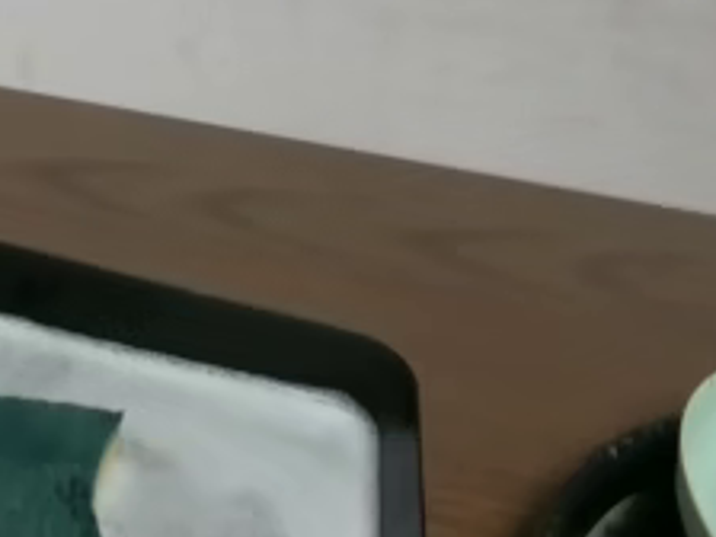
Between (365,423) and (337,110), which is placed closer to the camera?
(365,423)

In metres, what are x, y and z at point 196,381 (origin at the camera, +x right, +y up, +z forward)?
(-0.059, -0.041, 0.370)

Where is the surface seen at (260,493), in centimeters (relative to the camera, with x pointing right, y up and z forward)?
(-3.3, -7.4, 34.3)

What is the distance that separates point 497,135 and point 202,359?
31.9 cm

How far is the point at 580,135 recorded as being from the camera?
64.9 centimetres

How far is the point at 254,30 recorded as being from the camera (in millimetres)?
577

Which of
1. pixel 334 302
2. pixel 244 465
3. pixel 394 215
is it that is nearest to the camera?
pixel 244 465

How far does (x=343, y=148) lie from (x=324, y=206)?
8.0 centimetres

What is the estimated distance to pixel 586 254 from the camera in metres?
0.60

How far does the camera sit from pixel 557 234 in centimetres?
60.7

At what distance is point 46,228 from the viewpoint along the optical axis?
1.507ft

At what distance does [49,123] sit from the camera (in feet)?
1.80

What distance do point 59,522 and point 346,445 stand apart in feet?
0.43

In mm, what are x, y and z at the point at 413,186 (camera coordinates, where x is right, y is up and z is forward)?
(29, 46, 610)

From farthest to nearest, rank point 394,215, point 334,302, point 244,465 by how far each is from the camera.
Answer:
point 394,215 > point 334,302 > point 244,465

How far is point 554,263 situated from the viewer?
1.883ft

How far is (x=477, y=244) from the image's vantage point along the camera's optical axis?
1.861ft

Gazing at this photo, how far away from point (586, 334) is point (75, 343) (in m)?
0.26

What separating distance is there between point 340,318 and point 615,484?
13.3 cm

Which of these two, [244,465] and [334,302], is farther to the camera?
[334,302]

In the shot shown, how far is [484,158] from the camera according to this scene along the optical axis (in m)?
0.65

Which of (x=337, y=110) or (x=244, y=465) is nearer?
(x=244, y=465)

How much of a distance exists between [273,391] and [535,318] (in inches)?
7.07
